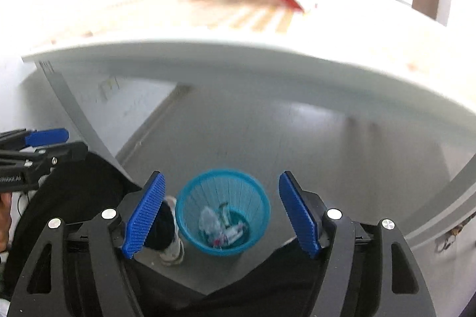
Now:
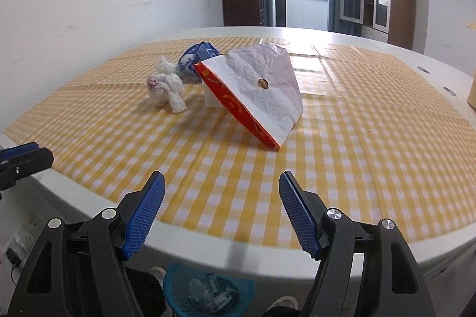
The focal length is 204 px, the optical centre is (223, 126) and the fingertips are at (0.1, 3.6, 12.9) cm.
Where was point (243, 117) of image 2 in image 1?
out of view
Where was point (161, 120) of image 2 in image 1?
[200, 4]
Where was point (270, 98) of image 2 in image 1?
out of view
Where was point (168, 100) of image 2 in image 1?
out of view
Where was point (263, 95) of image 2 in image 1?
out of view
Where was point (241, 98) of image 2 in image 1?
out of view
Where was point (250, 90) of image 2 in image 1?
out of view
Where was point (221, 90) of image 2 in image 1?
out of view
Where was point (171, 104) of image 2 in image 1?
out of view
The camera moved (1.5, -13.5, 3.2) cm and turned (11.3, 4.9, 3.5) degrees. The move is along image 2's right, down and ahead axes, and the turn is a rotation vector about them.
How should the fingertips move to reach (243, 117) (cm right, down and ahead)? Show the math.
Same point in image 1: out of view, so can't triangulate
Depth ≈ 23.4 cm
Right of the camera = (x - centre x) × depth / focal length = (243 - 223) × 23.4 / 204 = 2.3 cm
Down from the camera = (y - centre y) × depth / focal length = (117 - 126) × 23.4 / 204 = -1.0 cm
Offset = (right, down, depth) - fingertips = (2.3, -1.0, 23.4) - (0.1, 3.6, 12.9) = (2.2, -4.6, 10.5) cm
Would closing now pinch that exact spot? no
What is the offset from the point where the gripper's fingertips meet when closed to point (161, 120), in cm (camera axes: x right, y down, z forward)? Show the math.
Same point in image 1: (200, 4)
Lens distortion: too large to triangulate
Depth ≈ 29.8 cm
Right of the camera ≈ -9.3 cm
Down from the camera ≈ -1.0 cm
Offset = (right, down, depth) - fingertips = (-9.3, -1.0, 29.8) - (0.1, 3.6, 12.9) = (-9.4, -4.6, 16.9) cm
Would closing now pinch that exact spot? no
